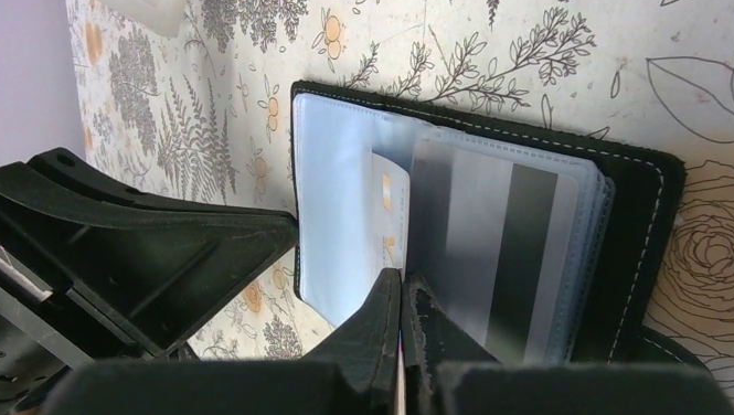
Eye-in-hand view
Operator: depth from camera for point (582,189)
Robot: 0.106 m
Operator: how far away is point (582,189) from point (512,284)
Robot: 0.033 m
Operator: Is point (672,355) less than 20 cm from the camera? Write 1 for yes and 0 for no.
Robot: 1
